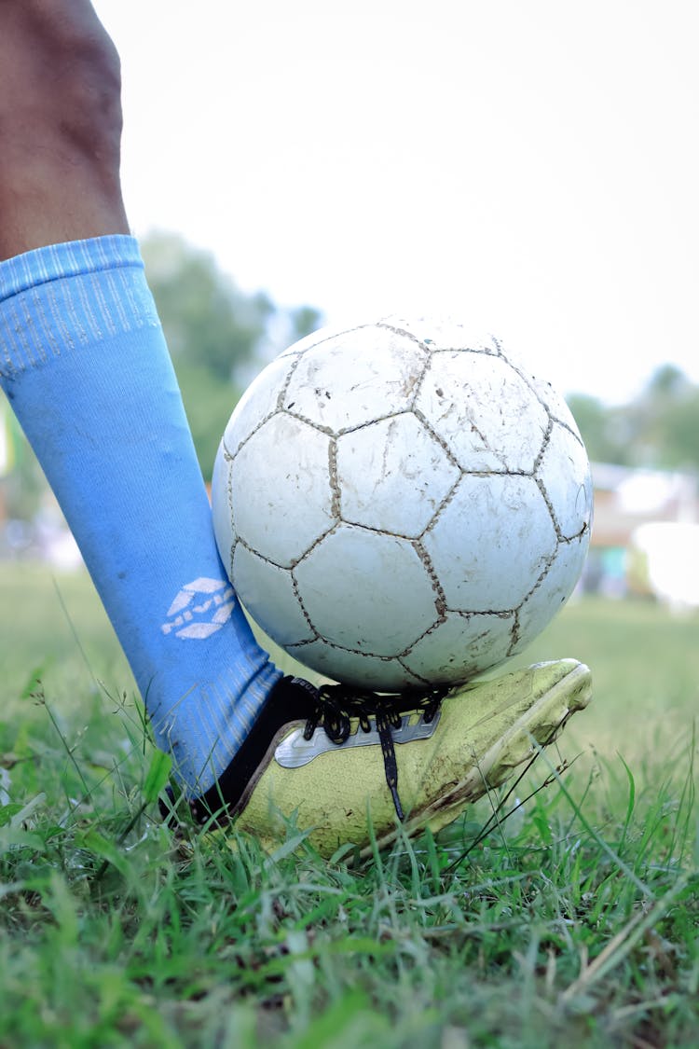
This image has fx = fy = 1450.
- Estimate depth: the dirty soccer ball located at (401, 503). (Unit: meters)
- 0.822 meters
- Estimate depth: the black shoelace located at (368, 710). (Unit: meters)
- 0.861 meters
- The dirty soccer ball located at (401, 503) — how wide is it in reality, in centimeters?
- 22.0 centimeters
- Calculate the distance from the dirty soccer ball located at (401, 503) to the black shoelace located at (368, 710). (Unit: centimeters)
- 12.9 centimeters
